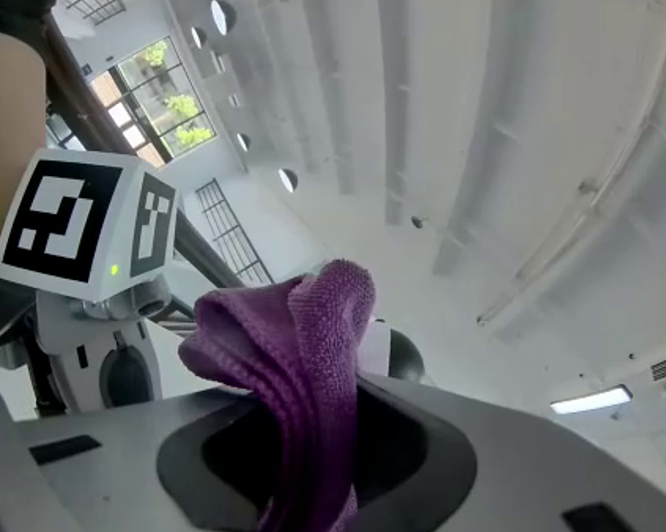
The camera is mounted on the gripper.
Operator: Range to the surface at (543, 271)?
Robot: 2.12 meters
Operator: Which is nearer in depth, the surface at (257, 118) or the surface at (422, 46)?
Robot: The surface at (422, 46)
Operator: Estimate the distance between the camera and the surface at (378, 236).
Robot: 5.25 meters
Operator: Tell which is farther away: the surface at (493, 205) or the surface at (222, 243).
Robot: The surface at (222, 243)
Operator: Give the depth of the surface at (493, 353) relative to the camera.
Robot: 3.51 meters
